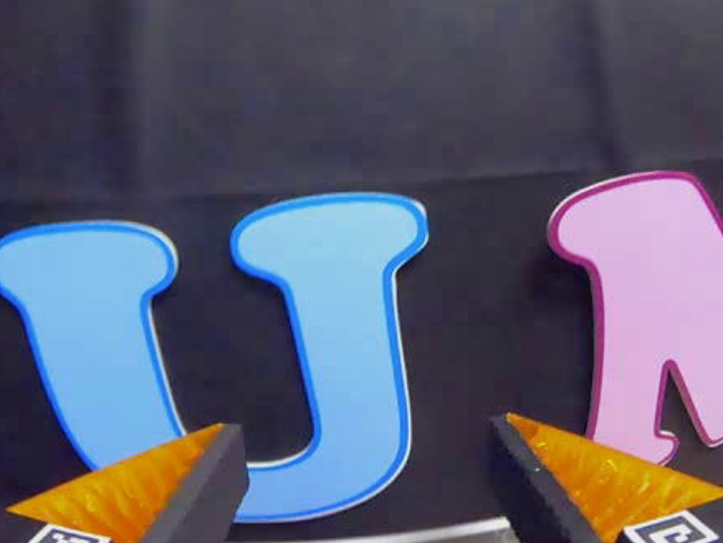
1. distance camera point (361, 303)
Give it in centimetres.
36.9cm.
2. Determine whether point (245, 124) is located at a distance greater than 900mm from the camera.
No.
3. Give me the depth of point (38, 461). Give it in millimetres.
410mm.
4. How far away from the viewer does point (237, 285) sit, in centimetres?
37.0cm.
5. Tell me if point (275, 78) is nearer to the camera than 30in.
Yes.
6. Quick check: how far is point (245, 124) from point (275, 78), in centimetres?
4.4cm.
